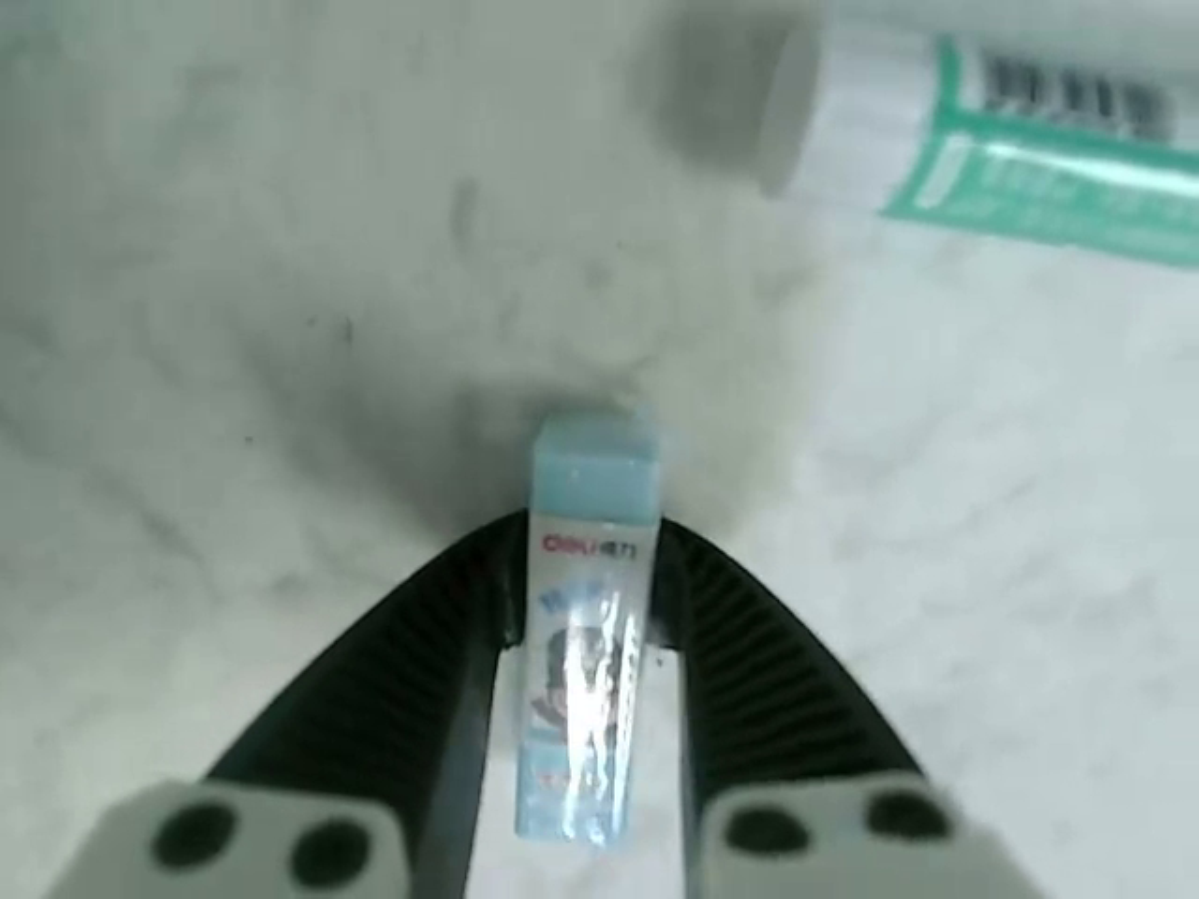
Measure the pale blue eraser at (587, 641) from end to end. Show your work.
Physical size: about 6.5 cm
Edges: (578, 839), (598, 412)
Size in the image = sqrt((598 - 578)^2 + (839 - 412)^2) = 427 px
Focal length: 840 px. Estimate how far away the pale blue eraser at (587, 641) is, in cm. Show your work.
Distance = focal length * physical size / size in the image = 840 * 6.5 / 427 = 12.8 cm
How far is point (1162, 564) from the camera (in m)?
0.144
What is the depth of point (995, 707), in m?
0.148
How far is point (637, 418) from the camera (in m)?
0.126
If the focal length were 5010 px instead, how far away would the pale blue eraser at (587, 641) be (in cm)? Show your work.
Distance = focal length * physical size / size in the image = 5010 * 6.5 / 427 = 76.3 cm
